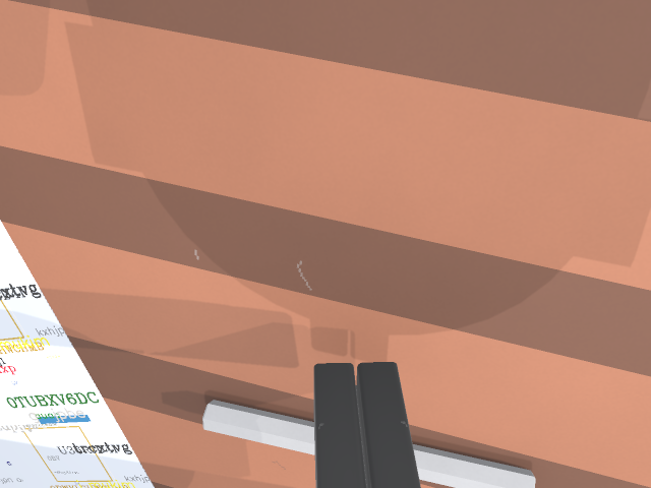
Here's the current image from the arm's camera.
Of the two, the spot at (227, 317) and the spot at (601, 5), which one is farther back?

spot at (227, 317)

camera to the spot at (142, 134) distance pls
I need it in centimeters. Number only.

11.9

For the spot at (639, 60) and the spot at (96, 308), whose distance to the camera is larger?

spot at (96, 308)

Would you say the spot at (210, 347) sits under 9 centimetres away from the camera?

No.

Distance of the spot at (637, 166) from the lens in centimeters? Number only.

10.1

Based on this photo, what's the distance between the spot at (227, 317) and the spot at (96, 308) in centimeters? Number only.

3.6

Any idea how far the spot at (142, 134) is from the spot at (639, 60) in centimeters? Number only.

9.2

